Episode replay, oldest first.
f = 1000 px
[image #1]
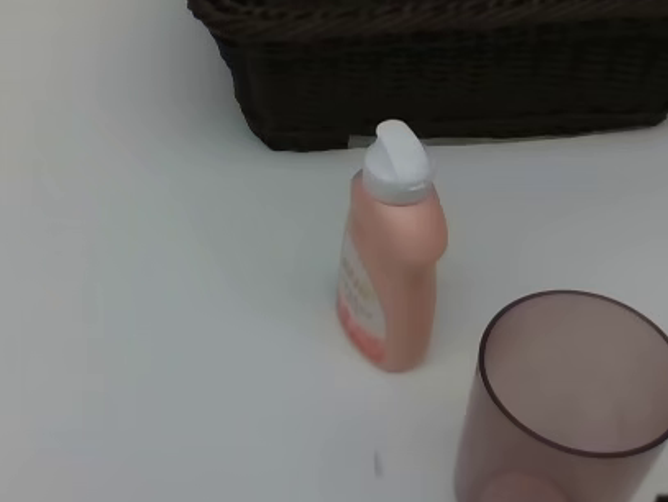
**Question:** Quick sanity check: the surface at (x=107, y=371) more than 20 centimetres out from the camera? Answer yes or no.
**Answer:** Yes

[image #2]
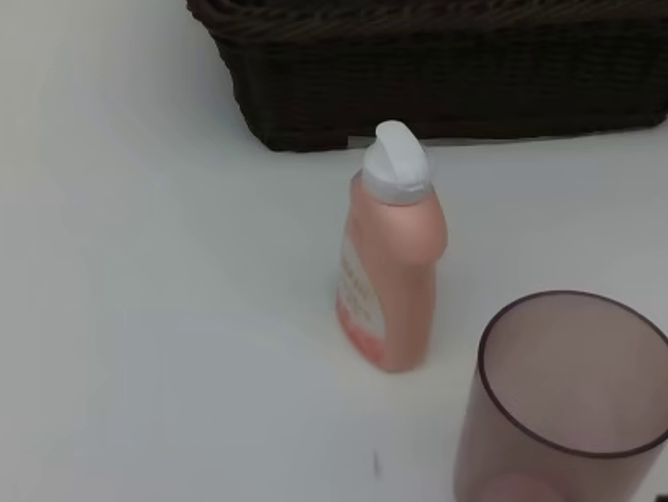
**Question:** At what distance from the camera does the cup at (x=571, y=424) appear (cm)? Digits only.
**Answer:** 40.8

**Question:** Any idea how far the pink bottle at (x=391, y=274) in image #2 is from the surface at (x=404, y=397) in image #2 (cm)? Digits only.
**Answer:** 6.8

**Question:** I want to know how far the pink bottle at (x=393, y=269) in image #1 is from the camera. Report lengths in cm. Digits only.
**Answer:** 41.7

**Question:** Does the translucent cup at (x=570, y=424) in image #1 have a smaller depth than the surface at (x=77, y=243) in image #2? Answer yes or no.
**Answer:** Yes

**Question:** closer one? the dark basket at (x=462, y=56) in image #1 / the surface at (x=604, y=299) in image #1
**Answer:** surface at (x=604, y=299) in image #1

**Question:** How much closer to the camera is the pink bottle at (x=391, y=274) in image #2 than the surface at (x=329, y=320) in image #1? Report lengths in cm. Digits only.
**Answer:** 6.3

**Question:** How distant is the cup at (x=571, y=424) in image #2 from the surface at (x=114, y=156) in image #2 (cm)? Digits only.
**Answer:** 28.9

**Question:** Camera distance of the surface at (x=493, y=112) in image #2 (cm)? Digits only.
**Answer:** 55.0

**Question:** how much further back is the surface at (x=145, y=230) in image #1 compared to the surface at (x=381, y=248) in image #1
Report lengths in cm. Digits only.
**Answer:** 10.2

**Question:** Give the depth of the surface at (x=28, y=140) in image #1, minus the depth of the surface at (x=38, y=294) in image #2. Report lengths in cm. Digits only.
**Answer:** 7.4

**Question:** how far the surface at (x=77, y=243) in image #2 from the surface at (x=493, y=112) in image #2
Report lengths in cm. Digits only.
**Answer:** 23.3

